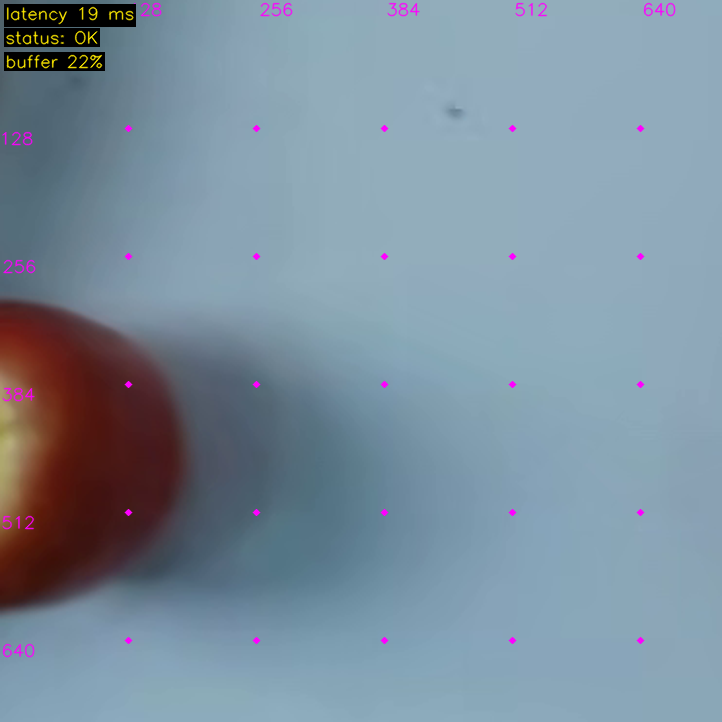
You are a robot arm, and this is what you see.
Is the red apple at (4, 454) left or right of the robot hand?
Left
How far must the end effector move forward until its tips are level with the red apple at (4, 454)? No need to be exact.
14 cm
